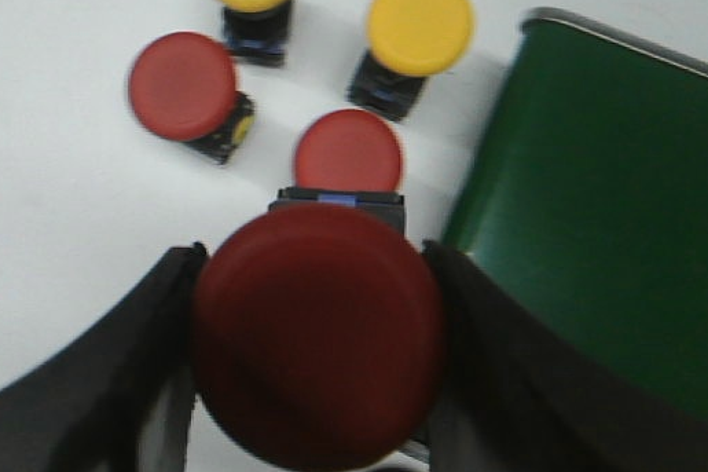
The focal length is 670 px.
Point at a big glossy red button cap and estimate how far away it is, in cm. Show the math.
Position in the image: (319, 352)
Edge pixels: (193, 338), (443, 338)
Span in the image = 443 − 193 = 250 px
True span ≈ 3.7 cm
Distance from the camera = focal length × true span / span in the image = 670 × 3.7 / 250 = 9.9 cm
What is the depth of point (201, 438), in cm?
28.2
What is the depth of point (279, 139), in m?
0.30
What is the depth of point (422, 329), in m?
0.10
